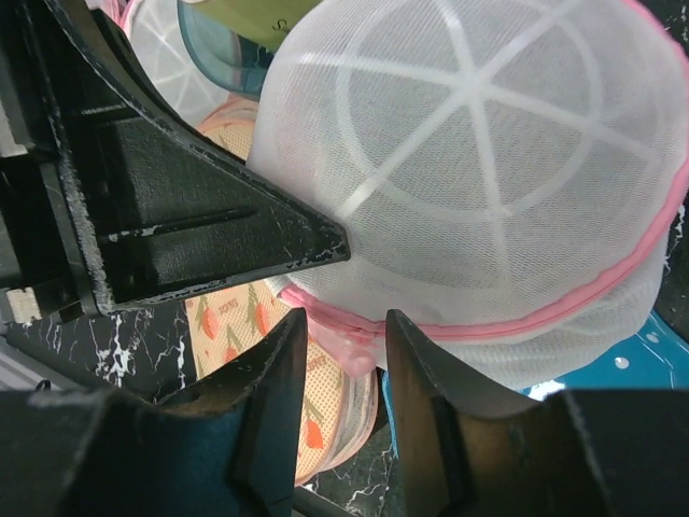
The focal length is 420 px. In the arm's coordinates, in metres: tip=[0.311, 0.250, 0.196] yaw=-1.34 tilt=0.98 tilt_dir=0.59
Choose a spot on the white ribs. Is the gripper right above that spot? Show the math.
White ribs: pixel (474, 98)
Spot straight below the gripper: (349, 316)
Offset right in the picture ≈ 0.044 m
Offset up in the picture ≈ 0.073 m
Picture right, in the arm's axes = (cos(yaw), sin(yaw)) = (cos(-1.34), sin(-1.34)) = (0.229, -0.973)
Picture up, in the arm's axes = (-sin(yaw), cos(yaw)) = (0.973, 0.229)
Move = offset right * picture right + offset up * picture up = 0.044 * (0.229, -0.973) + 0.073 * (0.973, 0.229) = (0.081, -0.026) m
New position = tip + move = (0.311, 0.250) + (0.081, -0.026) = (0.392, 0.224) m
Length of the move = sqrt(0.081^2 + (-0.026)^2) = 0.085 m
Lined up (within 0.02 m)? 0.085 >= 0.02, so no
